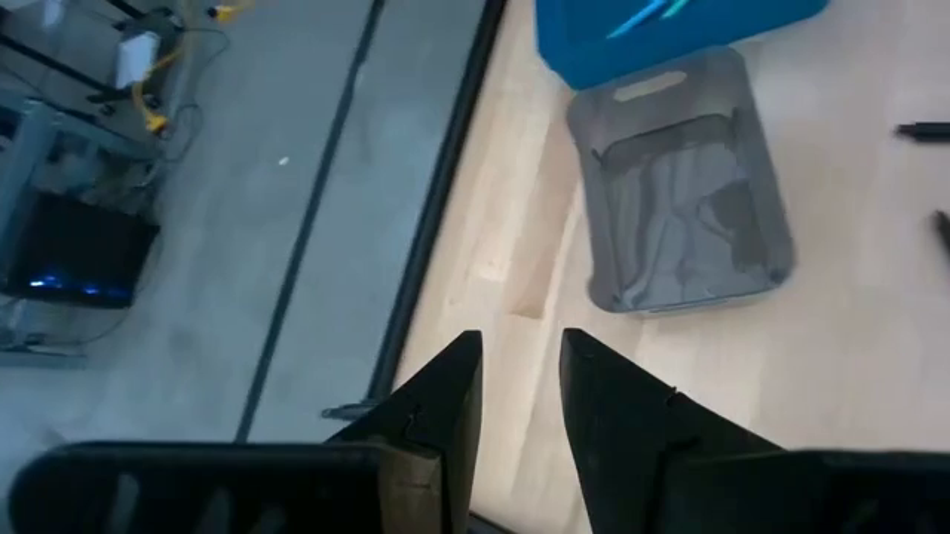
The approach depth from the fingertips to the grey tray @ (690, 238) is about thirty-one centimetres.
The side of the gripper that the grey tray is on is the right.
